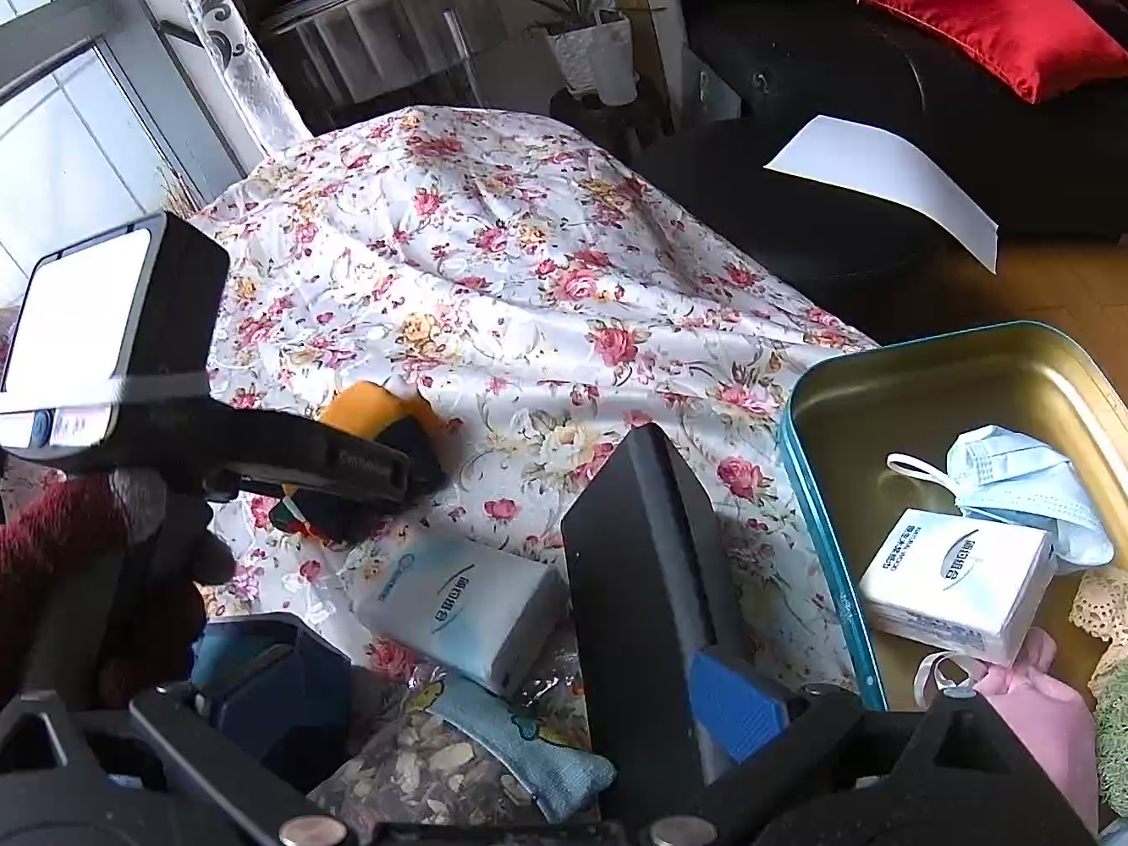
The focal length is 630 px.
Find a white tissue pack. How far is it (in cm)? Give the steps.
Position in the image: (460, 601)
Edge pixels: (434, 662), (494, 546)
Apparent size = sqrt((494 - 434)^2 + (662 - 546)^2) = 131 px
Real size: about 4.9 cm
Distance = focal length * real size / apparent size = 630 * 4.9 / 131 = 23.6 cm
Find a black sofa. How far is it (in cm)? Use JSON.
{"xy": [866, 68], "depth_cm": 56.0}
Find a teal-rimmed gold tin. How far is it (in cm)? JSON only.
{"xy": [950, 388], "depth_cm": 25.9}
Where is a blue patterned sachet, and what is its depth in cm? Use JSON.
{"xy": [529, 744], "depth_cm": 18.4}
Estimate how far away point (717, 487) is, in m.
0.27
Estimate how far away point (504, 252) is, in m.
0.40
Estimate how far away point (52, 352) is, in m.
0.15
